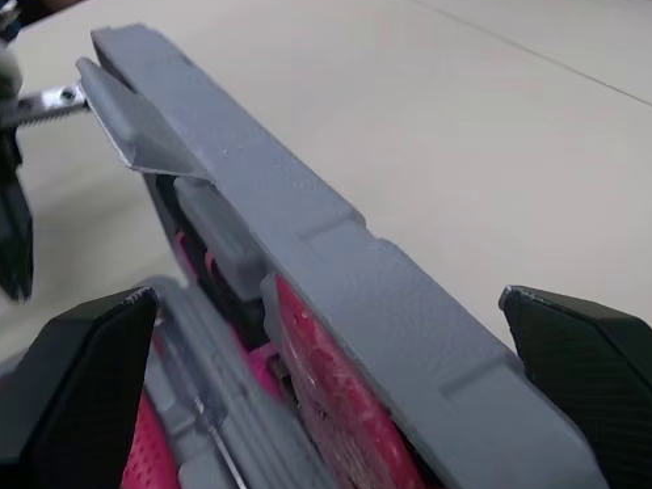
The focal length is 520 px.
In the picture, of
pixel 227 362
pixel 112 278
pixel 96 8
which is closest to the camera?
pixel 227 362

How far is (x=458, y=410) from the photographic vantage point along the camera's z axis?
0.237 feet

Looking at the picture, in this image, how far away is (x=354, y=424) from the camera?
8.1cm

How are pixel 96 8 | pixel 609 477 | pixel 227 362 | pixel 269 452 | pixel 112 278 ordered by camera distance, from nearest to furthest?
pixel 609 477, pixel 269 452, pixel 227 362, pixel 112 278, pixel 96 8

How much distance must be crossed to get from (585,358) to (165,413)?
181 millimetres

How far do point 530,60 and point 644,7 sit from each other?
9.0 cm

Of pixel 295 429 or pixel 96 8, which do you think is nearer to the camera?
pixel 295 429

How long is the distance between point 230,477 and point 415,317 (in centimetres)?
13.5

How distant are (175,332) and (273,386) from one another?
59mm

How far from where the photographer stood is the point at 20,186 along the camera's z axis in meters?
0.228

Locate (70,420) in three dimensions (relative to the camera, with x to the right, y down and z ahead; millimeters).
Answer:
(-31, 22, 60)

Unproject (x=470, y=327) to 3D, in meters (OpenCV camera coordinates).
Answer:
(0.023, 0.013, 0.083)

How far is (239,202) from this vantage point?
0.101 meters

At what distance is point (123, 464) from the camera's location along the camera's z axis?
3.03 inches

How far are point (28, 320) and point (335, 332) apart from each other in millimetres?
257

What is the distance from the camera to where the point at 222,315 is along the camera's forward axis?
22.3cm

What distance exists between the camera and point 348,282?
0.271ft

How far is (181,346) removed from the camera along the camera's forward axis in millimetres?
226

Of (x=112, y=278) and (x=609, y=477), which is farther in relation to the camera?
(x=112, y=278)

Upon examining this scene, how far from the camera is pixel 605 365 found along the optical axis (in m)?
0.070

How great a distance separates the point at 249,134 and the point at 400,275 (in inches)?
2.05

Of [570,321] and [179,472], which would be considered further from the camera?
[179,472]

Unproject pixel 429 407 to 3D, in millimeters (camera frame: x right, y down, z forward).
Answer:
(14, 23, 72)
